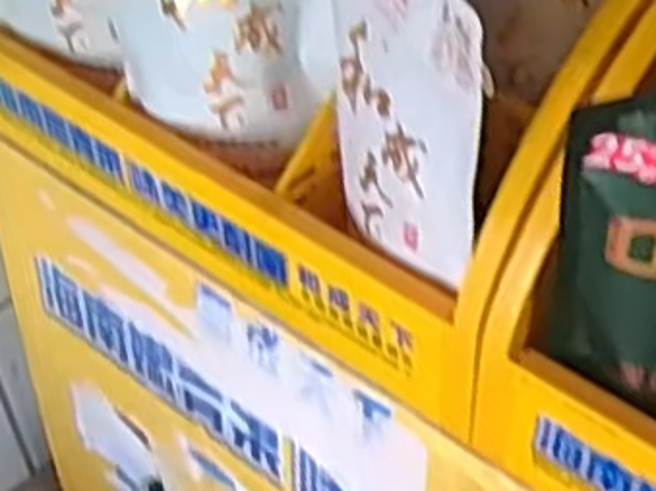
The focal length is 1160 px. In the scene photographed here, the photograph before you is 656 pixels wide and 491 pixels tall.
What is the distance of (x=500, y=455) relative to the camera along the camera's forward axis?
66.7 cm

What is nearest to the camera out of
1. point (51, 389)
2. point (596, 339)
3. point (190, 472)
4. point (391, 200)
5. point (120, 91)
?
point (596, 339)

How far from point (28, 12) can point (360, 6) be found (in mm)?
337

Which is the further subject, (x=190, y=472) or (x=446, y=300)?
(x=190, y=472)

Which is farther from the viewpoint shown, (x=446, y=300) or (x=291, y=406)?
(x=291, y=406)

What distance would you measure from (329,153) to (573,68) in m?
0.197

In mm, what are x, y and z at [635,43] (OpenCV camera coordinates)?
(159, -105, 586)

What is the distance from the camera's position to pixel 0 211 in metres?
1.044

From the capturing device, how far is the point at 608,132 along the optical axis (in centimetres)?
51.6

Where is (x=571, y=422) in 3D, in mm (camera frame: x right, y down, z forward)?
(127, 92, 603)

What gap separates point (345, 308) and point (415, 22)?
19.5cm

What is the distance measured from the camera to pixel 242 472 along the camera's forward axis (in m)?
0.940

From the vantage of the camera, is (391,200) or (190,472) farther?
(190,472)

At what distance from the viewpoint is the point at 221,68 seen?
752mm

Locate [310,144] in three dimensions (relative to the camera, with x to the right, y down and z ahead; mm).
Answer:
(-11, -65, 743)

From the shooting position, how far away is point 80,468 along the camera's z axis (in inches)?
48.56

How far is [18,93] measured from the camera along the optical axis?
2.890ft

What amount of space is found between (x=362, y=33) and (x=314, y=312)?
7.43 inches

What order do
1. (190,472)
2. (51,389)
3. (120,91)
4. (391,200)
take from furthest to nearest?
1. (51,389)
2. (190,472)
3. (120,91)
4. (391,200)

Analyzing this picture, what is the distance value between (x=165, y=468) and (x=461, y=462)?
0.416 meters

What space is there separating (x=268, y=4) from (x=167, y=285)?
0.250 metres

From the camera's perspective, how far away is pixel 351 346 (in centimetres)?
72.7

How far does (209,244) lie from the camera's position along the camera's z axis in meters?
0.789
